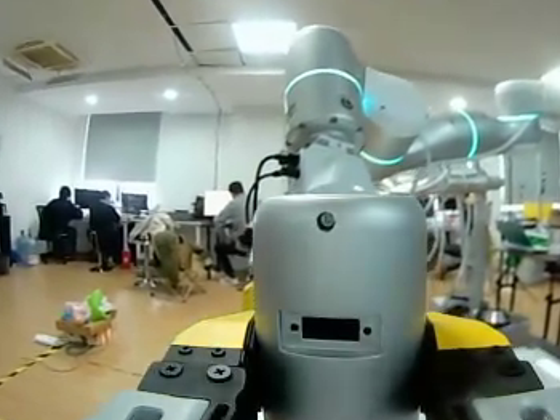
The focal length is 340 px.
Operator: How far does the camera sit from the spot at pixel column 532, row 69?
(1) 1.2 metres
(2) 0.8 metres
(3) 2.9 metres
(4) 1.9 metres
Robot: 3
Operator: Could you estimate how far the spot at pixel column 194, row 18 is from the camera?
(1) 1.5 metres
(2) 2.6 metres
Robot: 2
Operator: Work out whether the inspection probe located at column 341, row 255 or the spot at pixel column 66, row 278 is the more distant one.
(1) the inspection probe located at column 341, row 255
(2) the spot at pixel column 66, row 278
Robot: 2
Operator: How far does the spot at pixel column 119, row 64 lie from the point of view of this shot?
(1) 3.6 metres
(2) 2.0 metres
(3) 12.0 metres
(4) 6.6 metres
Robot: 1
Operator: Is the spot at pixel column 215, row 286 or the spot at pixel column 205, row 137 the nearer one?
(1) the spot at pixel column 215, row 286
(2) the spot at pixel column 205, row 137
Robot: 1
Operator: So how far away from us is the spot at pixel column 544, row 24 in this picture?
(1) 3.2 metres
(2) 2.0 metres
Robot: 2
Operator: Using depth, how far is the spot at pixel column 119, row 64 from the inspection probe located at column 341, row 255?
(1) 10.0 metres
(2) 4.4 metres
(3) 6.6 metres
Robot: 2
Operator: Please estimate how far the spot at pixel column 532, row 69 lies from the spot at pixel column 215, row 286.
(1) 4.7 metres
(2) 2.0 metres
(3) 3.1 metres
(4) 1.3 metres
Robot: 1
